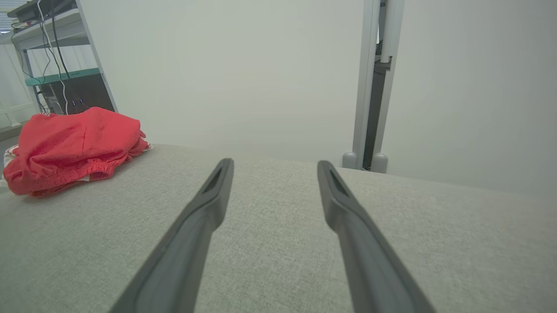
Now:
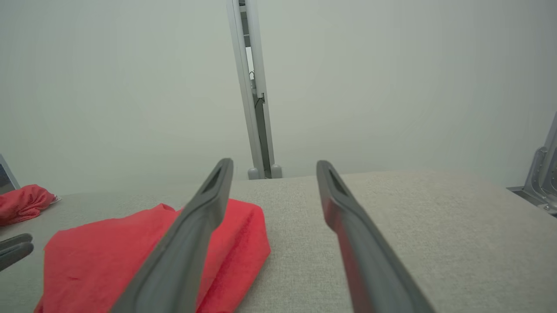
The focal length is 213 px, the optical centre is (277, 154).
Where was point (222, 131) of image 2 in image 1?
[324, 102]
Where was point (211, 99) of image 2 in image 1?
[320, 60]
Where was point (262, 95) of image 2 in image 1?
[388, 60]
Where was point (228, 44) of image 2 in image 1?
out of view
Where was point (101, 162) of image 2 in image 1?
[193, 117]
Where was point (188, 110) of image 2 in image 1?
[289, 71]
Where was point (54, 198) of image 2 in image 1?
[147, 146]
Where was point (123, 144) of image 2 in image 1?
[216, 102]
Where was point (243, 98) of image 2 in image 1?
[361, 63]
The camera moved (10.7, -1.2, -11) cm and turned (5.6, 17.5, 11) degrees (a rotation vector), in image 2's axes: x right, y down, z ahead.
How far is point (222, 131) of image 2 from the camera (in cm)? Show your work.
In image 1: (324, 102)
Lens distortion: small
Corrected for the turn = (324, 102) rotated by (-5.6, -17.5, -11) degrees = (250, 123)
Shift in x = 250 - 222 = 28 px
Pixels from centre = 250 - 277 = -27 px
Depth = (focal length · move right - pixels from centre · move ahead) / shift = (213 · 10.7 - (-27) · (-11)) / 28 = (2279.1 - 297) / 28 = 1982.1 / 28 = 70.8 cm
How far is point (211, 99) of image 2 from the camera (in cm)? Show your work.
In image 1: (320, 60)
Lens distortion: small
Corrected for the turn = (320, 60) rotated by (-5.6, -17.5, -11) degrees = (238, 84)
Shift in x = 238 - 211 = 27 px
Pixels from centre = 238 - 277 = -39 px
Depth = (focal length · move right - pixels from centre · move ahead) / shift = (213 · 10.7 - (-39) · (-11)) / 27 = (2279.1 - 429) / 27 = 1850.1 / 27 = 68.5 cm
